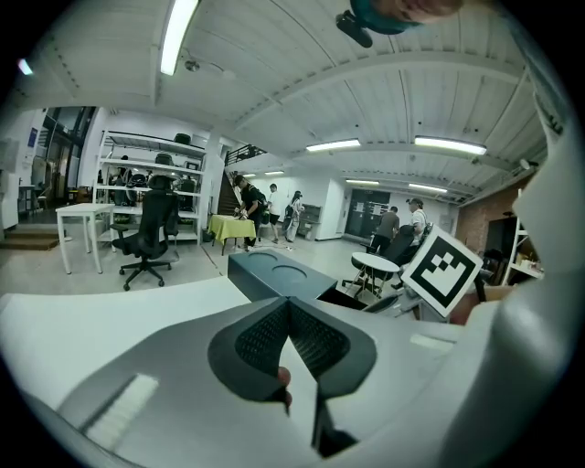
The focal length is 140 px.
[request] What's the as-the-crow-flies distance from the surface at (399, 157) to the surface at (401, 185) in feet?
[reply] 6.2 ft
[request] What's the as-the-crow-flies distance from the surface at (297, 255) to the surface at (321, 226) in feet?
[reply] 6.6 ft
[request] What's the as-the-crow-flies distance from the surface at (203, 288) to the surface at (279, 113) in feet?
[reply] 10.4 ft
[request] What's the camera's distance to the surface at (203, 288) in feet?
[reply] 0.9 ft
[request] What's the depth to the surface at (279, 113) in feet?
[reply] 7.4 ft
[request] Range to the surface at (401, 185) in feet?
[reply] 13.6 ft
